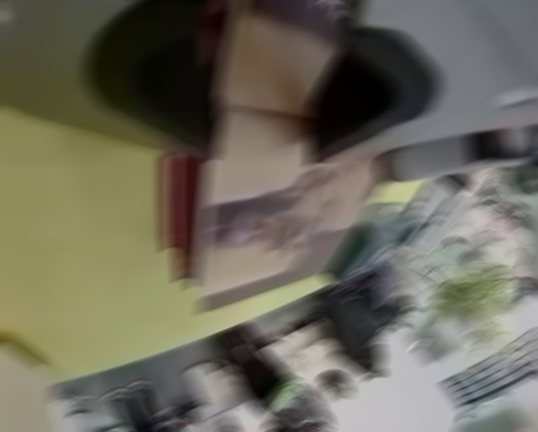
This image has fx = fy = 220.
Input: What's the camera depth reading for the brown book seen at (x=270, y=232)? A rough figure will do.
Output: 5 inches
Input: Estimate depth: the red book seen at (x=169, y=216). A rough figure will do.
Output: 9 inches
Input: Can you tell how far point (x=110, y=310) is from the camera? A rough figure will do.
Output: 9 inches
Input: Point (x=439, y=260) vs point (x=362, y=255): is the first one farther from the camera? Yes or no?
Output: yes
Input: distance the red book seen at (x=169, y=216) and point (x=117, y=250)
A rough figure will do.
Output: 3 inches
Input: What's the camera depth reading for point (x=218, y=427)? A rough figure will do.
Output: 137 inches
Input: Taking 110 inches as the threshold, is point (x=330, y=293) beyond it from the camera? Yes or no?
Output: no
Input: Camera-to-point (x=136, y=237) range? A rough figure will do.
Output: 8 inches
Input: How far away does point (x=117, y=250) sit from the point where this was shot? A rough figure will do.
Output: 8 inches
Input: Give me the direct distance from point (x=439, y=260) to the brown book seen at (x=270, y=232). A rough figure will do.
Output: 367 inches
